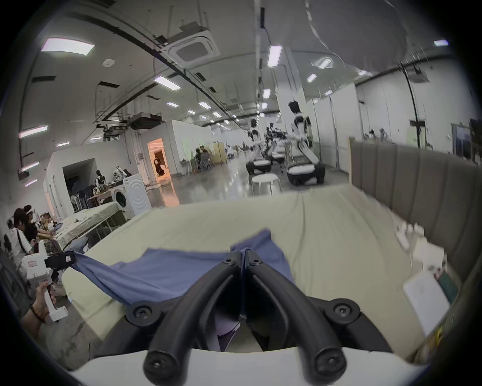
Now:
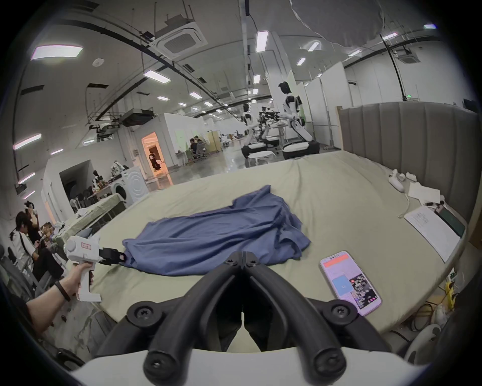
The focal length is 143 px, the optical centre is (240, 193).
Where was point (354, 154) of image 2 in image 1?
[362, 192]
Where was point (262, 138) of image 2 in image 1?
[267, 155]
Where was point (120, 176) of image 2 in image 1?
[122, 182]
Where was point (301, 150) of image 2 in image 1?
[306, 174]
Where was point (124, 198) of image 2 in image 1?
[123, 206]
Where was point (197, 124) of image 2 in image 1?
[204, 134]
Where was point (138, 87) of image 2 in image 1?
[148, 91]
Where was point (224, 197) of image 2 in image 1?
[222, 237]
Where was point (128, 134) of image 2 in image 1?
[135, 136]
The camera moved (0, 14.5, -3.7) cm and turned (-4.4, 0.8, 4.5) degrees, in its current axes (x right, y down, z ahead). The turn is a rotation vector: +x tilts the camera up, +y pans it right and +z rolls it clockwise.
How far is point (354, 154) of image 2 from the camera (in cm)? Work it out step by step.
Match in image 1: (362, 192)
Lens distortion: too large to triangulate
Depth ≈ 78.4 cm
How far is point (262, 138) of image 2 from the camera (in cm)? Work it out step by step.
Match in image 1: (267, 155)
Lens distortion: small
Corrected for the turn = (267, 155) rotated by (4.4, -0.8, -4.5) degrees = (262, 141)
Parallax in y = 141 - 138 = 3 px, too small to triangulate
Depth ≈ 490.7 cm
